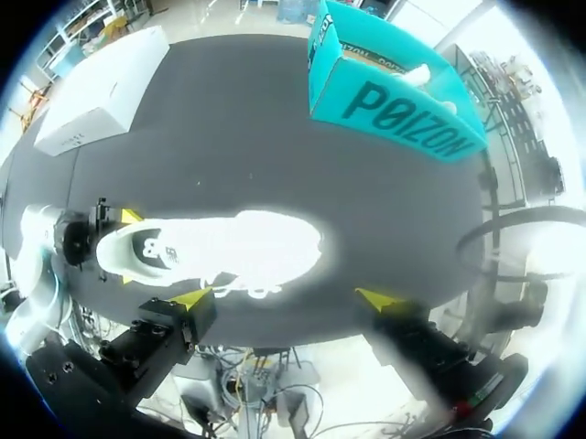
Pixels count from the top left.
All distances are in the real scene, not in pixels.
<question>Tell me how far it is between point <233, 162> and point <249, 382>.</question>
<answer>113.4 cm</answer>
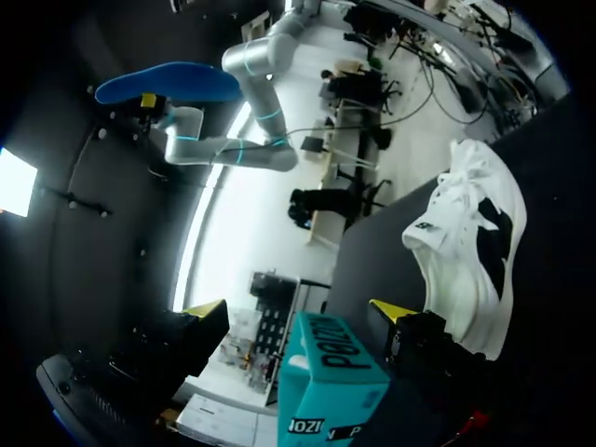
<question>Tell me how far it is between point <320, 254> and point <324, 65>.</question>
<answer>464.1 cm</answer>
